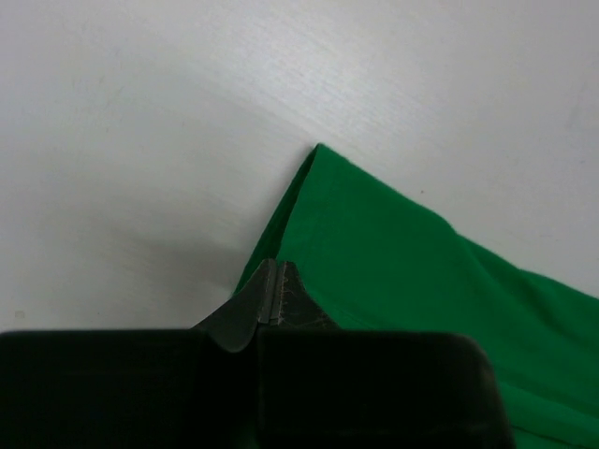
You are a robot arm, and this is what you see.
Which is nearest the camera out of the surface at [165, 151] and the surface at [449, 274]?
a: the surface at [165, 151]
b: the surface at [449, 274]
a

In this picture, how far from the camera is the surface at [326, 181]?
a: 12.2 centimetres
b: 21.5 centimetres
b

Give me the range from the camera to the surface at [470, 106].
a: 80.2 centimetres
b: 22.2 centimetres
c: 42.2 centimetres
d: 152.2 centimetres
b

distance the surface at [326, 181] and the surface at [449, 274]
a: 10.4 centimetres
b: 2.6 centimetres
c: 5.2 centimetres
a

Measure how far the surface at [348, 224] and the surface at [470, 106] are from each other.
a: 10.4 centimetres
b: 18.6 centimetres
a

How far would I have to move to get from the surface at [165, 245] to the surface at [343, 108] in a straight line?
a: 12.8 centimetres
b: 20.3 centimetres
a

